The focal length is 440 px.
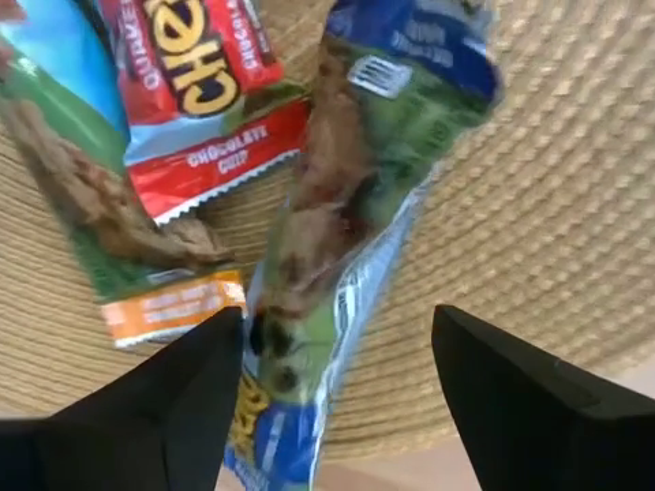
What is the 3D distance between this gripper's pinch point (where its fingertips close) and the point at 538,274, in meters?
0.050

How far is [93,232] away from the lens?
3.88 inches

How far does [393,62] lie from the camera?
8.0cm

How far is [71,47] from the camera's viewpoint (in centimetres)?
8.0

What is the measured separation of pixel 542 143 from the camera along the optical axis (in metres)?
0.099

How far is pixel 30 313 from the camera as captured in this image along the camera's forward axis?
0.131 metres

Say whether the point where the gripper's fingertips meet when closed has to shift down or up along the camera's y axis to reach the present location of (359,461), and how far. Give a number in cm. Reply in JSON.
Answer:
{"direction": "down", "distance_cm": 5.2}

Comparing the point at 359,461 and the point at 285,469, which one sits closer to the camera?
the point at 285,469

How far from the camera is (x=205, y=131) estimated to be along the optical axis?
0.289 feet

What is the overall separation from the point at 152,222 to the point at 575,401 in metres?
0.085

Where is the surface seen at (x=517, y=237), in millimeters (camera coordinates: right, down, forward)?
(45, -2, 108)

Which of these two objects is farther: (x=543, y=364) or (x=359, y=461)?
(x=359, y=461)

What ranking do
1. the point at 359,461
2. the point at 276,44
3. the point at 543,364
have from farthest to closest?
the point at 359,461
the point at 276,44
the point at 543,364

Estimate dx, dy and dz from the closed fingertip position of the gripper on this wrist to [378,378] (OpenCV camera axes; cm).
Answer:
(1.2, 2.0, 2.0)

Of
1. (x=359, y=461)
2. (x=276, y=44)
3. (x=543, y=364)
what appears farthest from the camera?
(x=359, y=461)

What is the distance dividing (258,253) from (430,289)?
4.6cm

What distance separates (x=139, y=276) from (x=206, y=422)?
4.8 cm

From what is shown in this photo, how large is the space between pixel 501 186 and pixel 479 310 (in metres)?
0.033

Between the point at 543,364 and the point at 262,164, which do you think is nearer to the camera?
the point at 543,364

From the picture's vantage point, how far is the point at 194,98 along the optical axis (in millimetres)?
82

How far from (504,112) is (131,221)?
0.085 m

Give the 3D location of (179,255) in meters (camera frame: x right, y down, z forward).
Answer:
(-0.036, 0.002, 0.104)

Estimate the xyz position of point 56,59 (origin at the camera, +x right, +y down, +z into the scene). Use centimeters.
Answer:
(-5.1, -3.5, 8.0)

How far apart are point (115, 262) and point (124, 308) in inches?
0.53

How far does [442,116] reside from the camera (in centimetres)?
8.1

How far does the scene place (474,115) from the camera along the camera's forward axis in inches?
3.21

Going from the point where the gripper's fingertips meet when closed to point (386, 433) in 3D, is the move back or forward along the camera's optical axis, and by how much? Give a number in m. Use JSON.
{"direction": "forward", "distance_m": 0.029}
